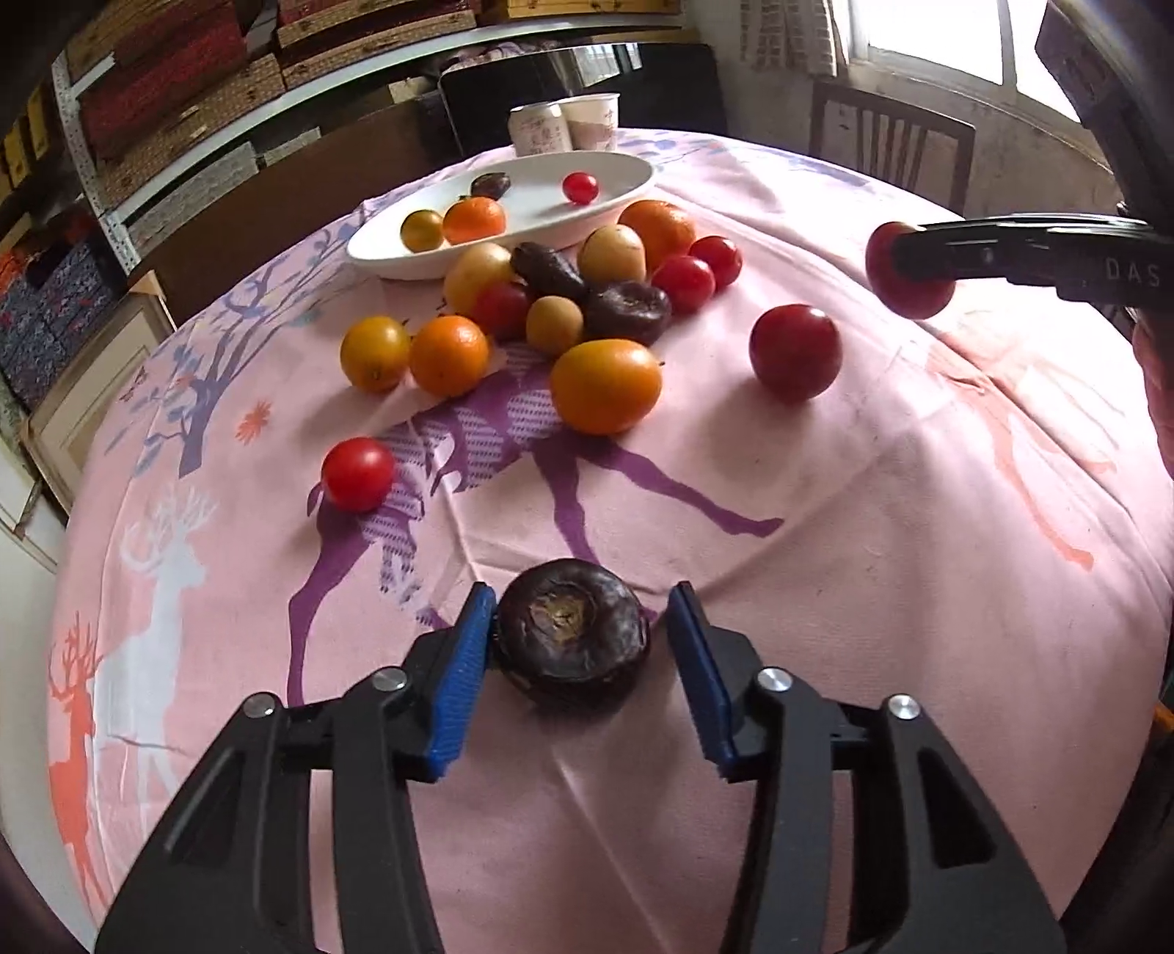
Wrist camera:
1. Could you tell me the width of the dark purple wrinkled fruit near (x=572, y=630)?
Roughly 3.8 cm.
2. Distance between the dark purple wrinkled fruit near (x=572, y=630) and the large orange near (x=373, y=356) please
About 15.7 cm.
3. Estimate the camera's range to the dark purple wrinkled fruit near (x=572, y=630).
It's about 10.6 cm away.
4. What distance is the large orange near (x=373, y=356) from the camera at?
That's 18.8 cm.
